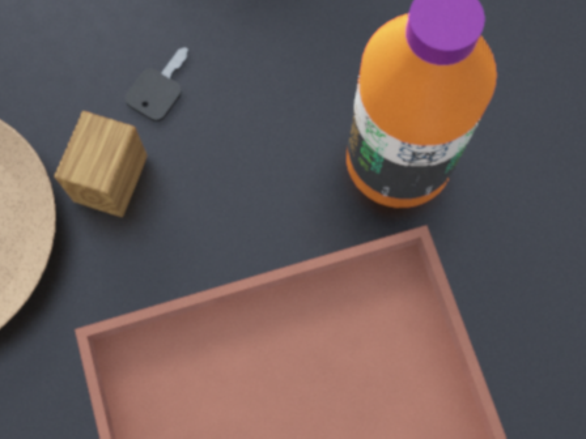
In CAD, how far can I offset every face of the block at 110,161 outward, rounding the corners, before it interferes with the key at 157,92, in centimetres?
2.1
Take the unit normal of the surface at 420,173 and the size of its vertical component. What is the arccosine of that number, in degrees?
90
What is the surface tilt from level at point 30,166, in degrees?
42
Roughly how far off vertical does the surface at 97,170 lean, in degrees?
90
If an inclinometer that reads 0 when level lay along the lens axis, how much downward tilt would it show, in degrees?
73
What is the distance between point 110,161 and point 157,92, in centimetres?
7.3
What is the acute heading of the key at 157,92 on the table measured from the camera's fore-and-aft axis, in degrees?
31
